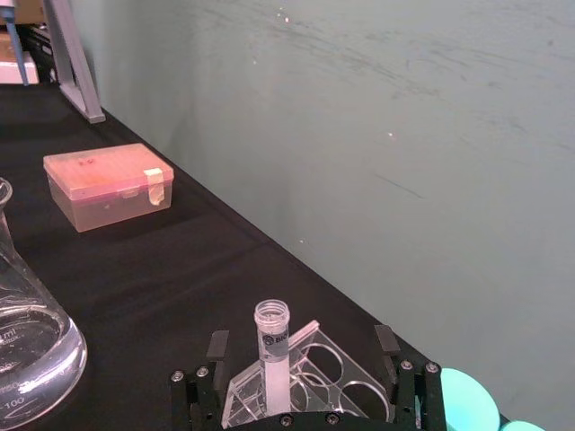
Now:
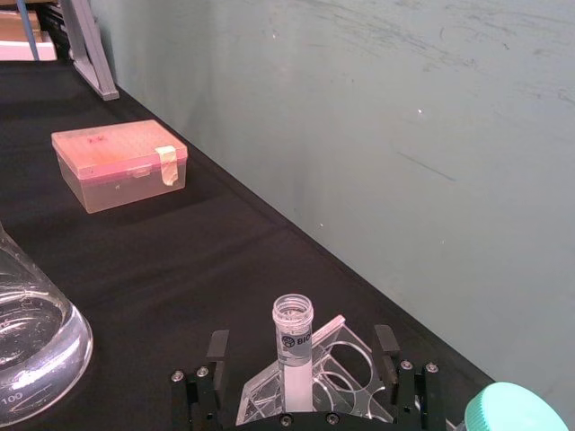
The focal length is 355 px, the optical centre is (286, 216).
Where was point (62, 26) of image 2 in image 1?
[45, 47]
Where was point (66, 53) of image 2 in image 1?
[48, 74]
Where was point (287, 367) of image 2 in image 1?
[267, 364]
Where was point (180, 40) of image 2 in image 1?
[163, 64]
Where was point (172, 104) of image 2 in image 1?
[155, 124]
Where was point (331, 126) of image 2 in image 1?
[309, 147]
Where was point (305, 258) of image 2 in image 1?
[285, 272]
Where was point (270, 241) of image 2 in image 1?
[252, 256]
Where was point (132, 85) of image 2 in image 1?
[116, 107]
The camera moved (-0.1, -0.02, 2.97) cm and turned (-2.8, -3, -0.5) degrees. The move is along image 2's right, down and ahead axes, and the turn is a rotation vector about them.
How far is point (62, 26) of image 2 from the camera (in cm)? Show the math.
In image 1: (45, 47)
Lens distortion: small
Without the rotation = (45, 47) rotated by (2.8, 3, 0.5) degrees = (67, 29)
Disparity in x = 67 − 62 = 5 px, too small to triangulate
Estimated depth ≈ 131.6 cm
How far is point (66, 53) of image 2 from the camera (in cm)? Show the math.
In image 1: (48, 74)
Lens distortion: small
Without the rotation = (48, 74) rotated by (2.8, 3, 0.5) degrees = (71, 57)
Disparity in x = 71 − 66 = 5 px, too small to triangulate
Estimated depth ≈ 135.4 cm
